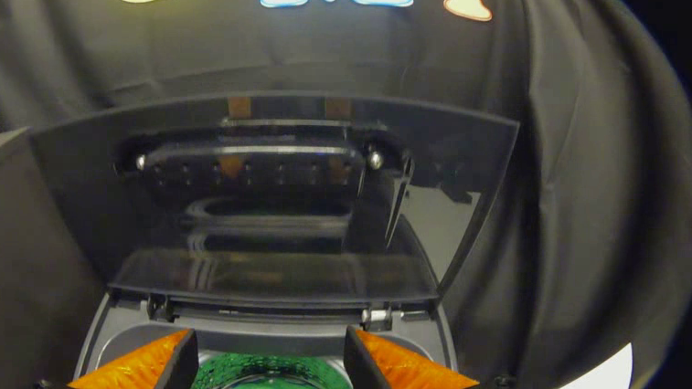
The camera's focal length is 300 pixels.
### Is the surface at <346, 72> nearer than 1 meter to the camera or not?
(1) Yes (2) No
(1)

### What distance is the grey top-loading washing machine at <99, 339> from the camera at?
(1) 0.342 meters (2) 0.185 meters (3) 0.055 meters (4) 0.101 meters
(2)

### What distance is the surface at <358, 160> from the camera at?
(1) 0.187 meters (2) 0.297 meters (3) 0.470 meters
(1)

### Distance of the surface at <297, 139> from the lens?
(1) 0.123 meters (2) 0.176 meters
(2)

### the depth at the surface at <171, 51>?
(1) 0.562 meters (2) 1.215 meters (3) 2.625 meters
(1)

